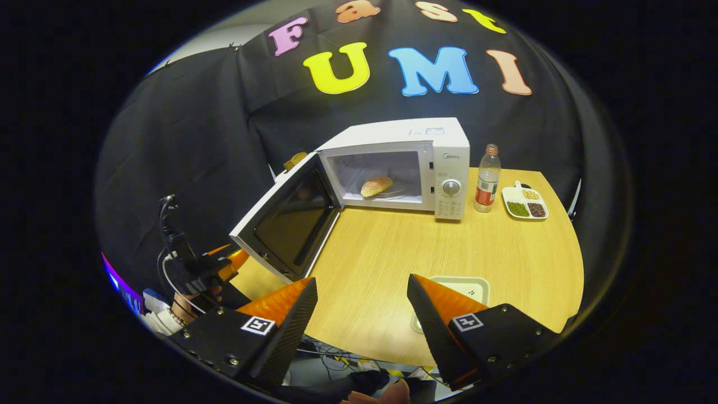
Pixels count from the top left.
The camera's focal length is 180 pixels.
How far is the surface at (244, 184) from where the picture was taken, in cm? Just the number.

97

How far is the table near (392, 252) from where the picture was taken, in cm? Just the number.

44

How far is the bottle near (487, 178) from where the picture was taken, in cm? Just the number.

38

